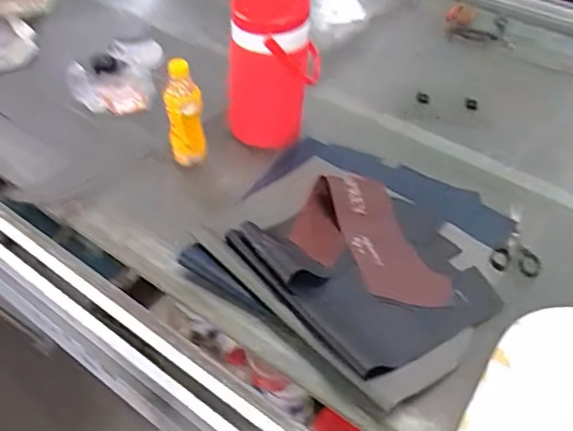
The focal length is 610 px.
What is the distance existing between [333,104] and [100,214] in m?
0.527

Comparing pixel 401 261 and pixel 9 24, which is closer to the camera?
pixel 401 261

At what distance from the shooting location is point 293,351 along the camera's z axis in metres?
0.788

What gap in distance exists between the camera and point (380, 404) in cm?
73.2

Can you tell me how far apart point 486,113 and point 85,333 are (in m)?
0.895

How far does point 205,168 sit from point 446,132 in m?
0.439

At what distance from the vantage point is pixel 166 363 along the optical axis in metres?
0.737

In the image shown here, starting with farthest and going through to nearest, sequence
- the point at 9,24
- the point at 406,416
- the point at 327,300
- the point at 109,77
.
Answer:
the point at 9,24 → the point at 109,77 → the point at 327,300 → the point at 406,416

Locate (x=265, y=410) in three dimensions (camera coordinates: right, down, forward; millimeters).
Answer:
(-24, 226, 705)

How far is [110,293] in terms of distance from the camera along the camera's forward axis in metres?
0.815

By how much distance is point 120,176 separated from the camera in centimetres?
101.9

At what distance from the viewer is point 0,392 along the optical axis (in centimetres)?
149.1

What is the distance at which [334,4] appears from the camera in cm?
157.2

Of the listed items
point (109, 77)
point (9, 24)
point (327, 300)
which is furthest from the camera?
point (9, 24)

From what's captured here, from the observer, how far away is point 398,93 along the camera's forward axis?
1.326m

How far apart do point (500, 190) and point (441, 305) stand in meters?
0.301

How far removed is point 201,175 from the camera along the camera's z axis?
1042mm

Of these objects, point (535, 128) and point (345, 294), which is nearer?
point (345, 294)

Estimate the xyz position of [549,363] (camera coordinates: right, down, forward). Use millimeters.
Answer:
(332, 188, 783)

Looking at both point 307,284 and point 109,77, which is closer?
point 307,284

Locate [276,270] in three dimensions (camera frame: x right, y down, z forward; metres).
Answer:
(-0.013, 0.074, 0.821)

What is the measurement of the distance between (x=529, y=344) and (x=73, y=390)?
115.0cm

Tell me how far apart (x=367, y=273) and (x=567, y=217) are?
365mm
